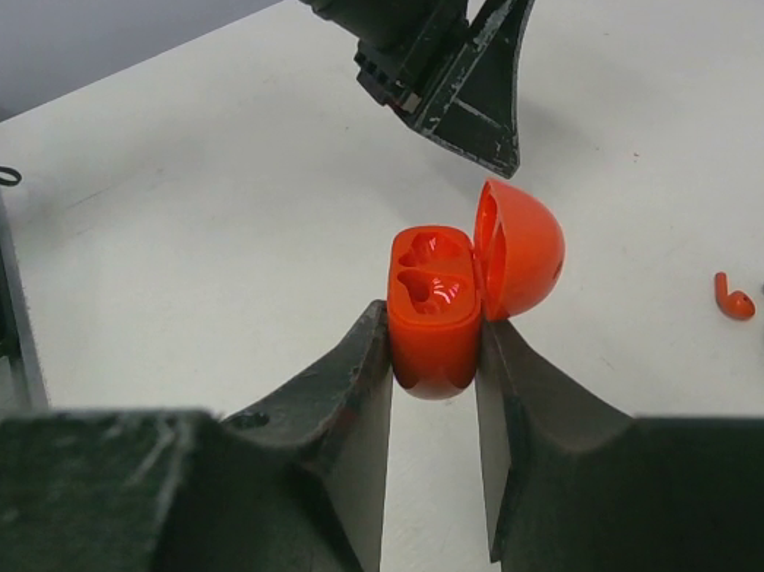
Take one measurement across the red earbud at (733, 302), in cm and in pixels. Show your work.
Actual span ≈ 2.8 cm
Opposite edges: (714, 283), (750, 319)
Span in the image = √((750 - 714)² + (319 - 283)²) = 51 px
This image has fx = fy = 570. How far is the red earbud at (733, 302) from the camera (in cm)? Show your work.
Distance from the camera = focal length × actual span / span in the image = 570 × 2.8 / 51 = 31.3 cm
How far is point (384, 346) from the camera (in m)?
0.12
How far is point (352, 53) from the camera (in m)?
0.57
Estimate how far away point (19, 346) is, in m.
0.38
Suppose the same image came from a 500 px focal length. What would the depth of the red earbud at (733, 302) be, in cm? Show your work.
Distance from the camera = focal length × actual span / span in the image = 500 × 2.8 / 51 = 27.5 cm
